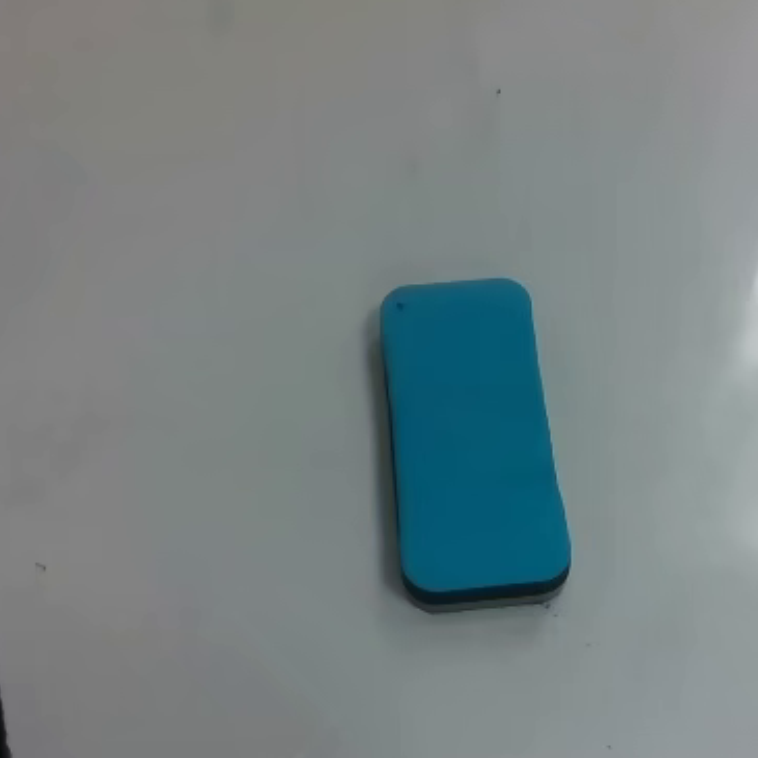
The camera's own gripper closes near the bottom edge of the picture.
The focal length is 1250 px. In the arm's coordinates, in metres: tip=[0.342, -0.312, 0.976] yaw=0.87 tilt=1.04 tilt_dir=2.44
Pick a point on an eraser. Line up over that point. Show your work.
Eraser: at (470, 441)
Spot straight below the gripper: below the picture
Error right in the picture ~ -0.012 m
Error up in the picture ~ 0.207 m
Picture right, in the arm's axes = (cos(yaw), sin(yaw)) = (cos(0.87), sin(0.87)) = (0.645, 0.764)
Picture up, in the arm's axes = (-sin(yaw), cos(yaw)) = (-0.764, 0.645)
Move = error right * picture right + error up * picture up = -0.012 * (0.645, 0.764) + 0.207 * (-0.764, 0.645) = (-0.166, 0.124) m
New position = tip + move = (0.342, -0.312) + (-0.166, 0.124) = (0.176, -0.188) m
Length of the move = sqrt((-0.166)**2 + 0.124**2) = 0.207 m
Lined up before moving (within 0.02 m)? 0.207 >= 0.02, so no
